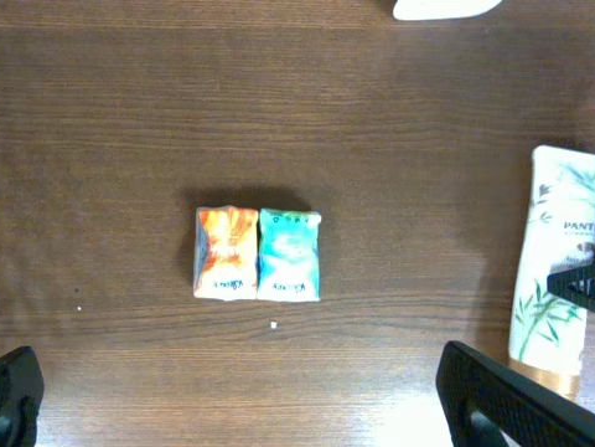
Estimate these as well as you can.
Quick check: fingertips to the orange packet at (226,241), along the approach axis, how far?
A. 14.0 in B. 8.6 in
B
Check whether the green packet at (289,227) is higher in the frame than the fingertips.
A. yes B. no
A
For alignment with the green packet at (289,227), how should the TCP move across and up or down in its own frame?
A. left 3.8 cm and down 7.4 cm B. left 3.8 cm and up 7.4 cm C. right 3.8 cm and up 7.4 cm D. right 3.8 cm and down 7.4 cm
D
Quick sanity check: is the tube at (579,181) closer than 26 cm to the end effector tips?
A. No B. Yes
A
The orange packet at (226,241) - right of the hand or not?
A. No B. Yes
A
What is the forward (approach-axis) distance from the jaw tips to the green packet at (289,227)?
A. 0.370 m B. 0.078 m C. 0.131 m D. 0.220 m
D
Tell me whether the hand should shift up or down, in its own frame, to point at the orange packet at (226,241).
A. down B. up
A
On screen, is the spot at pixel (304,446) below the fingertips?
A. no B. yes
B
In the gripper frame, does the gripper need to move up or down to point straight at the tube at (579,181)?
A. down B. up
A
